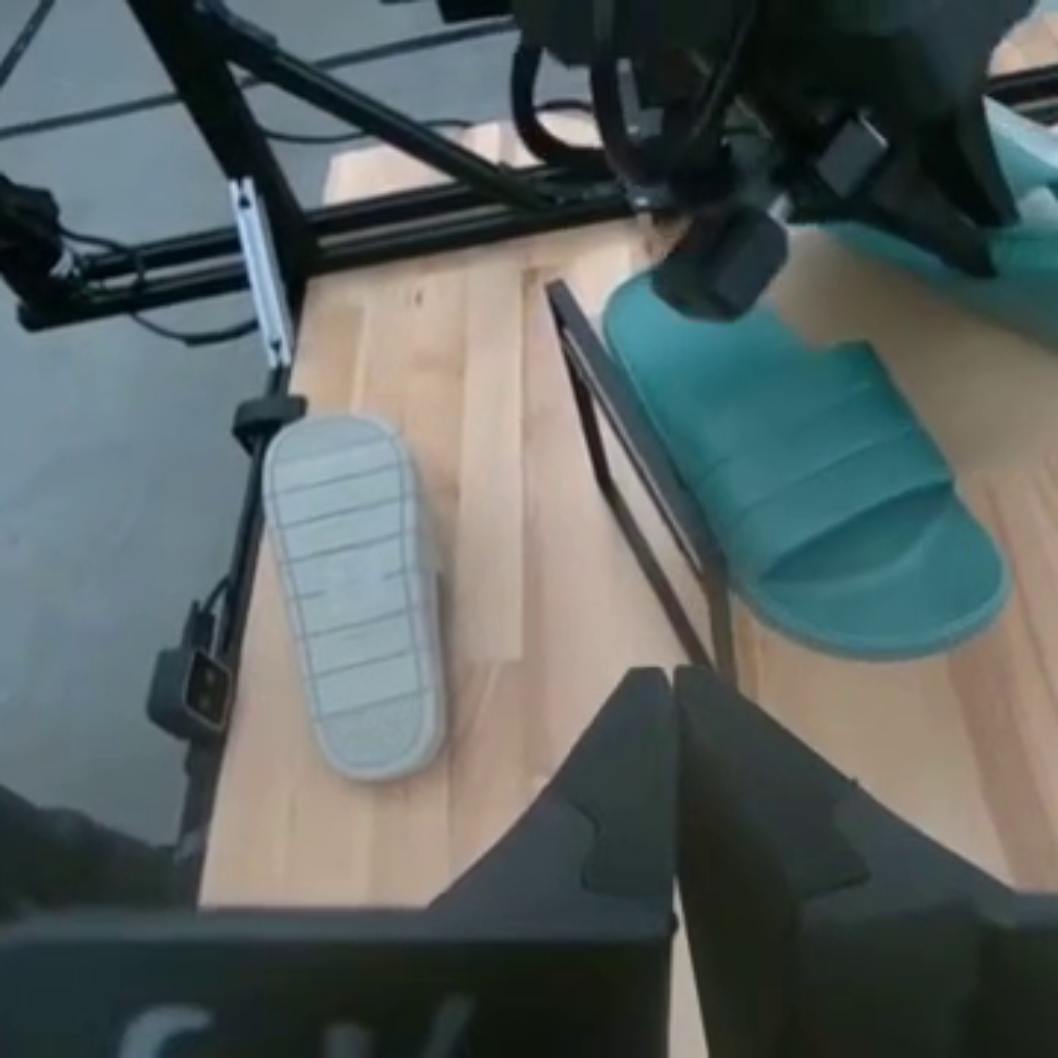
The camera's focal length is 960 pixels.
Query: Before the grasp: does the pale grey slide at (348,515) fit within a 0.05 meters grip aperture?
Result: No
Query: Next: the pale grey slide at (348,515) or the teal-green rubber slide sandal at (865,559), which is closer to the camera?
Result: The teal-green rubber slide sandal
